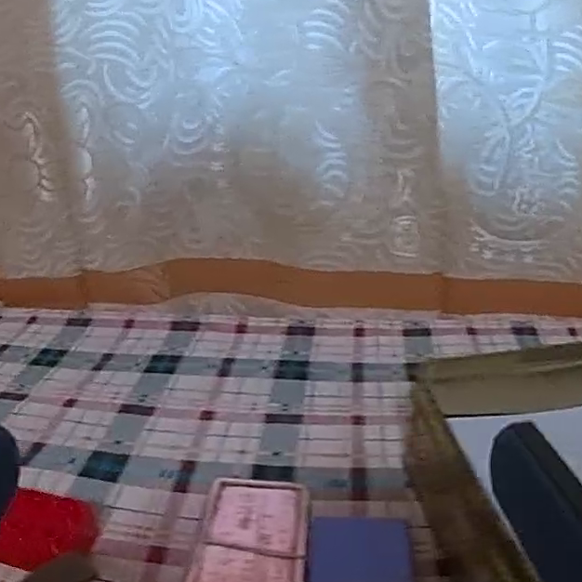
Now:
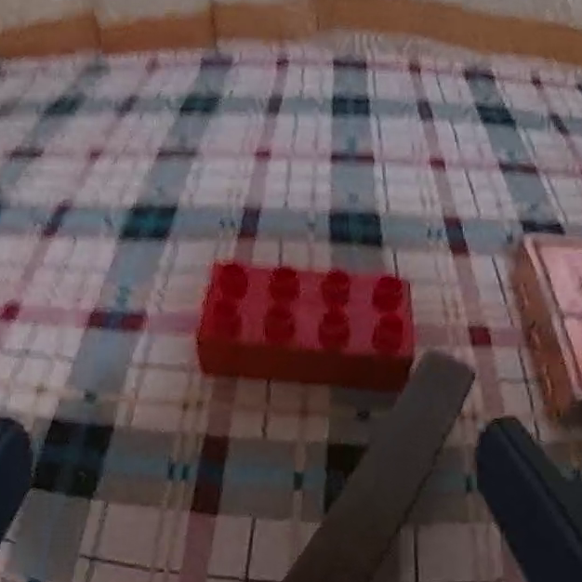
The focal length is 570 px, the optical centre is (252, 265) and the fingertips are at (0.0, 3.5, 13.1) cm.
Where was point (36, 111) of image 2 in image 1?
out of view
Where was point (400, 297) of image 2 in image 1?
[97, 519]
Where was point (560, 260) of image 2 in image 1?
[235, 499]
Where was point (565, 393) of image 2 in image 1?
out of view
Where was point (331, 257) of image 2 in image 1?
[71, 486]
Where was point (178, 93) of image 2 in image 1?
[37, 346]
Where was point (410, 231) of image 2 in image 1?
[146, 471]
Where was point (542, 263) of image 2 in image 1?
[216, 501]
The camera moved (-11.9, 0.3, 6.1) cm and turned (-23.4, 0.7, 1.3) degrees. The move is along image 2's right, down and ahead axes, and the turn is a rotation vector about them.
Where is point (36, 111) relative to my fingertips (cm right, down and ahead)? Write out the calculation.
In image 1: out of view, so can't triangulate
Depth: about 31.6 cm
Right of the camera: about -13.0 cm
Down from the camera: about -9.3 cm
Offset = (right, down, depth) - fingertips = (-13.0, -9.3, 31.6) - (0.0, 3.5, 13.1) = (-13.0, -12.8, 18.5) cm
Between the fingers? no
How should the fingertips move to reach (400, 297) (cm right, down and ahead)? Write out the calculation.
In image 1: (97, 519)
Lens distortion: too large to triangulate
Depth: about 16.9 cm
Right of the camera = (x - centre x) * depth / focal length = (400 - 252) * 16.9 / 570 = 4.4 cm
Down from the camera = (y - centre y) * depth / focal length = (297 - 265) * 16.9 / 570 = 0.9 cm
Offset = (right, down, depth) - fingertips = (4.4, 0.9, 16.9) - (0.0, 3.5, 13.1) = (4.4, -2.6, 3.8) cm
Between the fingers? no
